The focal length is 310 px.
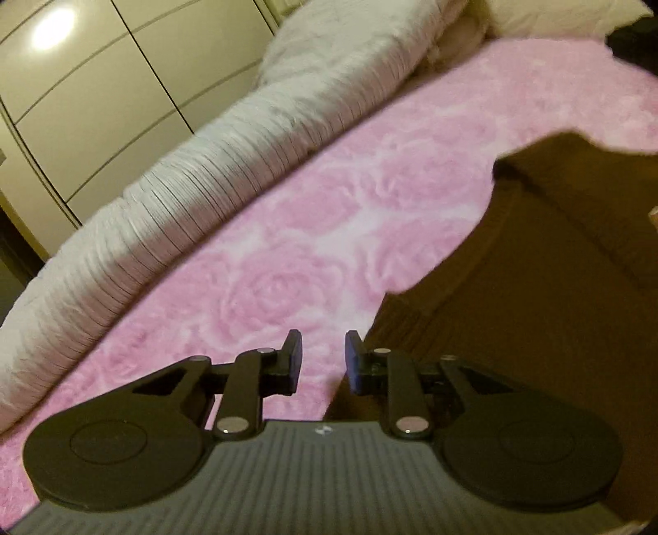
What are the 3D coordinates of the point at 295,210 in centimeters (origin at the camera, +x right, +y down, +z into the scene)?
(-3.1, -5.5, 32.9)

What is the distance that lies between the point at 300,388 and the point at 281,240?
0.16 meters

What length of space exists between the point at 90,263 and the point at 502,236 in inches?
17.22

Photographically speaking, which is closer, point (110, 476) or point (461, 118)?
point (110, 476)

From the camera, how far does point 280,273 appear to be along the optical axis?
26.0 centimetres

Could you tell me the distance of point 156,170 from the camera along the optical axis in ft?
1.27

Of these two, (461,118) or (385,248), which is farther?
(461,118)

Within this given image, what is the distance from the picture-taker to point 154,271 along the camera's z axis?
34.5 cm

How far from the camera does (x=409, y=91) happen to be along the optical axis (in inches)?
19.83

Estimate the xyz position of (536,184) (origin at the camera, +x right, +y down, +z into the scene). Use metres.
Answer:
(0.165, -0.060, 0.189)

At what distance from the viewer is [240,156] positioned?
1.283 feet

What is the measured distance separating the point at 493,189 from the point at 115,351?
40.4 cm

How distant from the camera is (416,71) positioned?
1.871 feet

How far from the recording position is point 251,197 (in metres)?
0.40

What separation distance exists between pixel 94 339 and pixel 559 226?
49.8 cm

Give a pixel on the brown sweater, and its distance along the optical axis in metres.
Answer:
[535,288], 0.140 metres

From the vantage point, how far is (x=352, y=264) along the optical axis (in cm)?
23.5

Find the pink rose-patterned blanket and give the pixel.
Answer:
(288, 247)

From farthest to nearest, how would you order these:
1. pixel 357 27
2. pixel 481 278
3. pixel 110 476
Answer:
1. pixel 357 27
2. pixel 481 278
3. pixel 110 476
